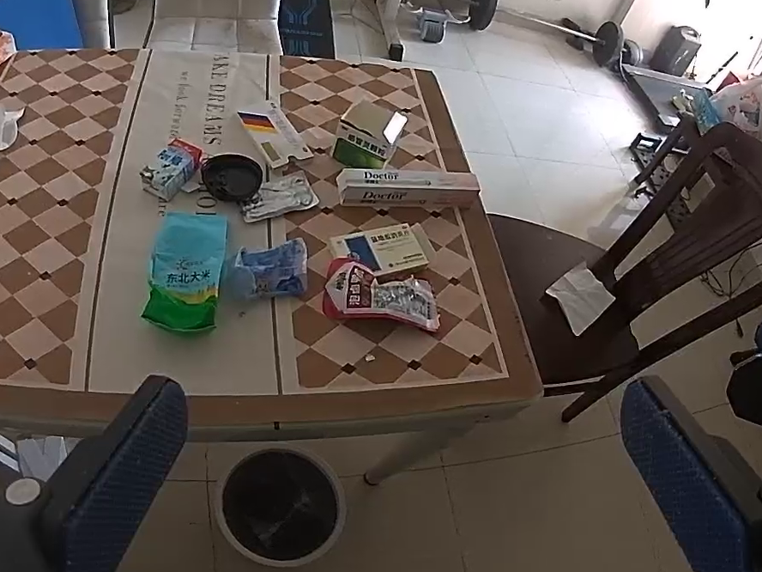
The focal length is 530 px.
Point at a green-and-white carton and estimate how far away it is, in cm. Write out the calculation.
Position in the image: (369, 133)
Edge pixels: (337, 127), (395, 147)
Size in pixels = sqrt((395 - 337)**2 + (147 - 127)**2) = 61 px
Physical size ~ 8.6 cm
Depth = focal length * physical size / size in pixels = 530 * 8.6 / 61 = 74.7 cm
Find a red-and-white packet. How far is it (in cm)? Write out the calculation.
Position in the image: (381, 299)
Edge pixels: (323, 286), (435, 303)
Size in pixels = sqrt((435 - 323)**2 + (303 - 286)**2) = 113 px
Physical size ~ 13.9 cm
Depth = focal length * physical size / size in pixels = 530 * 13.9 / 113 = 65.2 cm
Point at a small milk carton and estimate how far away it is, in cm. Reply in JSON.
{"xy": [172, 166], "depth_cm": 64.1}
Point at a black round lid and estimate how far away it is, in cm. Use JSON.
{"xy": [232, 175], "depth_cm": 68.5}
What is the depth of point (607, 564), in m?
1.14
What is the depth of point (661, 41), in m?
3.09
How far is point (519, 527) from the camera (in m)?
1.17
